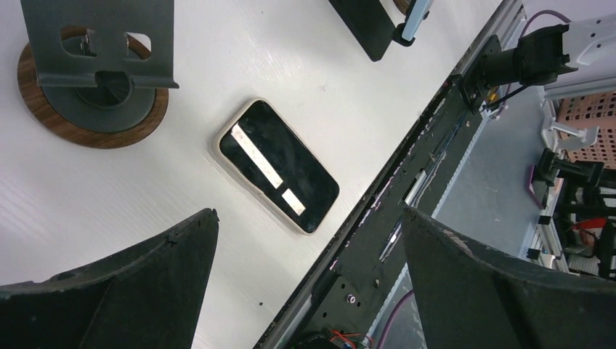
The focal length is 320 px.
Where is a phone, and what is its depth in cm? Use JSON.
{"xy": [261, 150], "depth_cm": 31.0}
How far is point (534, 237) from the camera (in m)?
0.80
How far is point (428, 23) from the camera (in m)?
0.51
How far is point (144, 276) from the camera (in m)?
0.08
